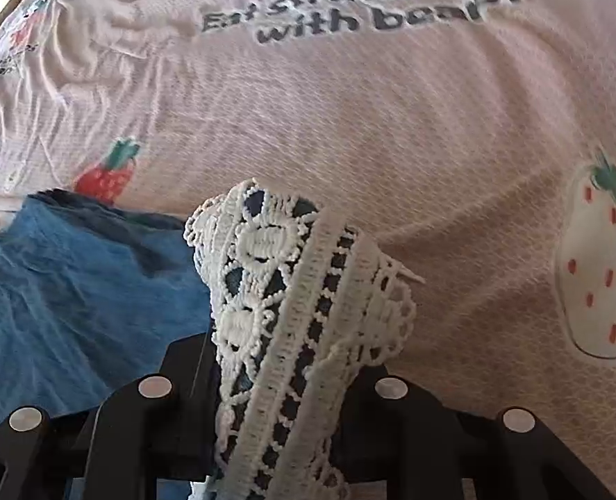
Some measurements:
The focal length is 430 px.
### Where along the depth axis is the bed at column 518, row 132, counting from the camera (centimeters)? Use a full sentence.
In camera coordinates, the bed at column 518, row 132 has a depth of 15.8 cm.

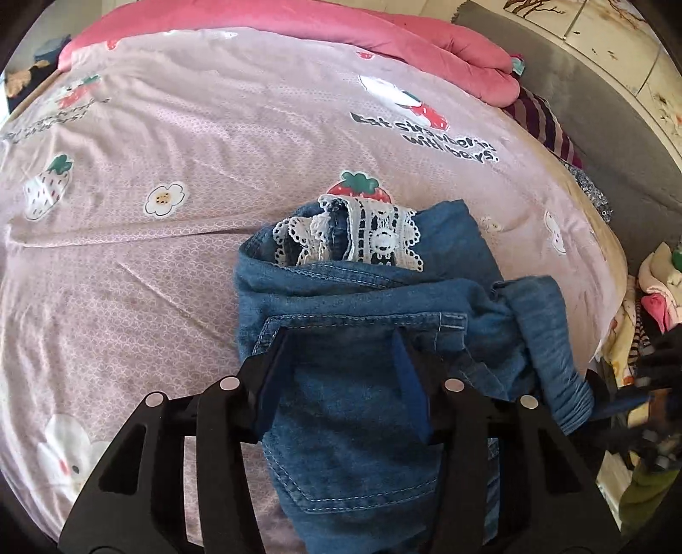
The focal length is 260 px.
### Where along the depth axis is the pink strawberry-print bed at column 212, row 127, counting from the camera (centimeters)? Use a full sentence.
In camera coordinates, the pink strawberry-print bed at column 212, row 127 has a depth of 19.6 cm.

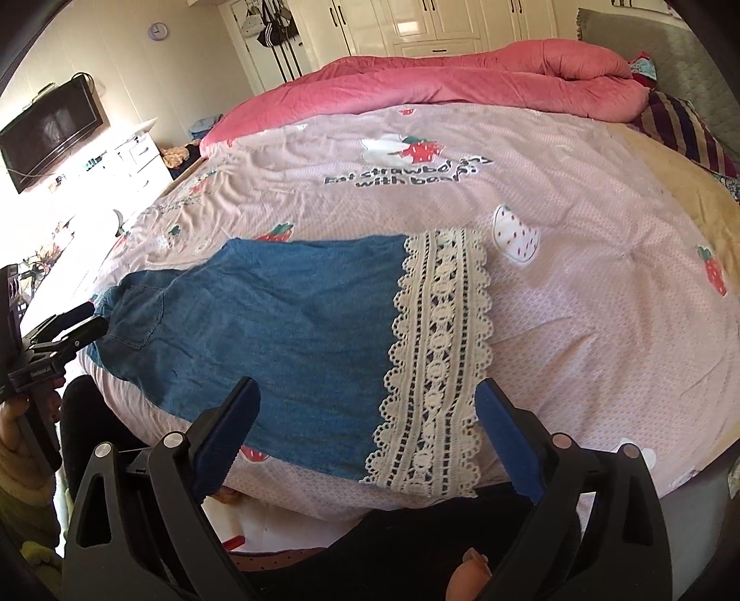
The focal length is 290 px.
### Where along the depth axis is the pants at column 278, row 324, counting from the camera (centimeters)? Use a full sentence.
In camera coordinates, the pants at column 278, row 324 has a depth of 23.3 cm.

